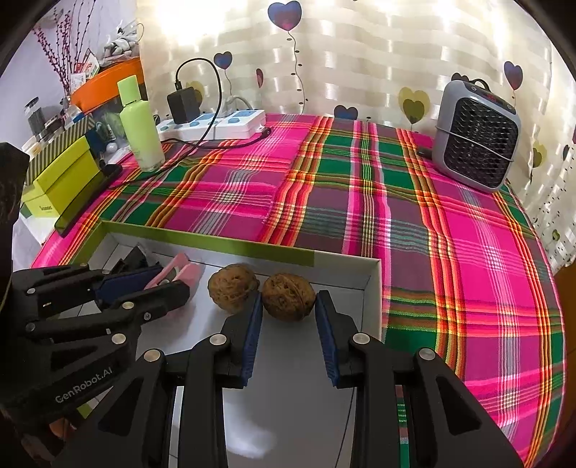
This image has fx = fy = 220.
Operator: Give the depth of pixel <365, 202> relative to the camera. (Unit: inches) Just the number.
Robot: 7.7
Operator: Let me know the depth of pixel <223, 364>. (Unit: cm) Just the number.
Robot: 6.9
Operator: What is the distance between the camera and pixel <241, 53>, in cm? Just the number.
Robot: 32.9
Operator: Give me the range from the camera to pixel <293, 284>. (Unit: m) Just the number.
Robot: 0.113
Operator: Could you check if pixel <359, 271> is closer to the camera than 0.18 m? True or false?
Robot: True.
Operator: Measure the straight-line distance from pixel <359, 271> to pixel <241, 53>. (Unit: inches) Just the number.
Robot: 18.8
